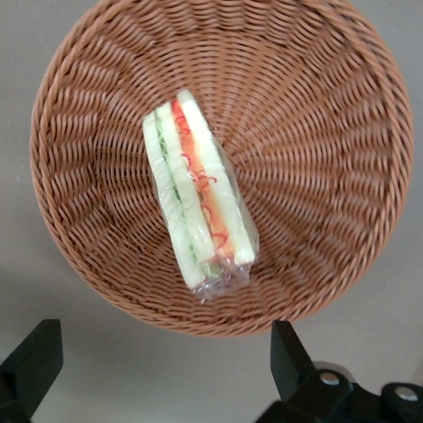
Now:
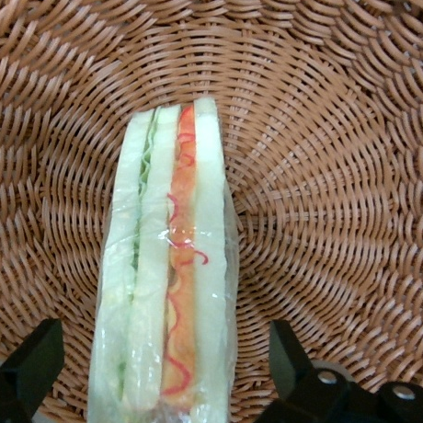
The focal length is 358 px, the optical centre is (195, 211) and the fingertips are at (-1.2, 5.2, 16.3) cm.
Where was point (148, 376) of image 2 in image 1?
[206, 244]
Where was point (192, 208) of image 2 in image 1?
[198, 156]
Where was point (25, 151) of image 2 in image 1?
[84, 168]
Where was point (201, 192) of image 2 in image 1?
[200, 145]
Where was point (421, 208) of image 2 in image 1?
[354, 148]
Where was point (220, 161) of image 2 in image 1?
[205, 125]
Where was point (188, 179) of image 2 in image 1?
[190, 141]
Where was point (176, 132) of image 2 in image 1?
[173, 118]
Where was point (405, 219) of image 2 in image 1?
[346, 157]
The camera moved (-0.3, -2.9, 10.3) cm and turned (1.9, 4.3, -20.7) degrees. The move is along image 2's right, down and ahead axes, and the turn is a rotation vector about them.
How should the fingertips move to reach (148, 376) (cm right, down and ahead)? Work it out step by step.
Match in image 1: (206, 244)
Lens distortion: small
Corrected for the turn = (206, 244) rotated by (-1.9, -4.3, 20.7) degrees = (165, 253)
Disparity in y = 253 - 376 = -123 px
Pixels from centre = 253 - 211 = 42 px
Depth = (focal length * move down - pixels from centre * move ahead) / disparity = (358 * (-2.9) - 42 * 10.3) / (-123) = (-1038.2 - 432.6) / (-123) = -1470.8 / (-123) = 12.0 cm
Right of the camera = (x - centre x) * depth / focal length = (148 - 195) * 12.0 / 358 = -1.6 cm
Down from the camera = (y - centre y) * depth / focal length = (376 - 211) * 12.0 / 358 = 5.5 cm
From the fingertips = (right, down, depth) - fingertips = (-1.6, 5.5, 12.0) - (-1.2, 5.2, 16.3) = (-0.4, 0.3, -4.3) cm
Is that point where the fingertips would close? maybe
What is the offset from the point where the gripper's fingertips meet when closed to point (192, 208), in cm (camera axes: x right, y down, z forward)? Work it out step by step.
Match in image 1: (198, 156)
Lens distortion: small
Corrected for the turn = (198, 156) rotated by (-1.9, -4.3, 20.7) degrees = (189, 168)
Disparity in y = 168 - 208 = -40 px
Pixels from centre = 168 - 211 = -43 px
Depth = (focal length * move down - pixels from centre * move ahead) / disparity = (358 * (-2.9) - (-43) * 10.3) / (-40) = (-1038.2 - (-442.9)) / (-40) = -595.3 / (-40) = 14.9 cm
Right of the camera = (x - centre x) * depth / focal length = (192 - 195) * 14.9 / 358 = -0.1 cm
Down from the camera = (y - centre y) * depth / focal length = (208 - 211) * 14.9 / 358 = -0.1 cm
From the fingertips = (right, down, depth) - fingertips = (-0.1, -0.1, 14.9) - (-1.2, 5.2, 16.3) = (1.1, -5.3, -1.4) cm
Is that point where the fingertips would close? no
